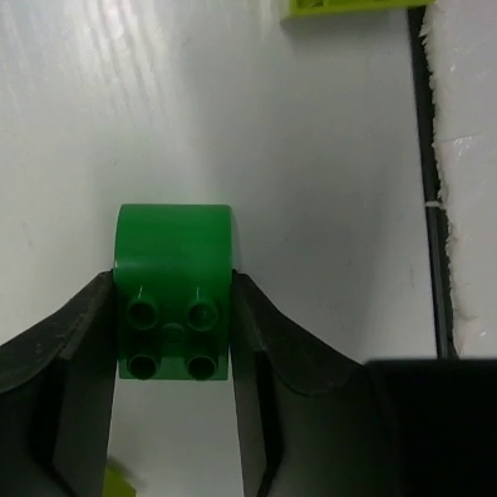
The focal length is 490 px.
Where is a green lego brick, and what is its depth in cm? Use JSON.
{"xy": [173, 247], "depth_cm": 13.1}
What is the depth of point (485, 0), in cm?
12.2
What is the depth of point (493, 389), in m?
0.032
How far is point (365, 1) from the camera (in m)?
0.113
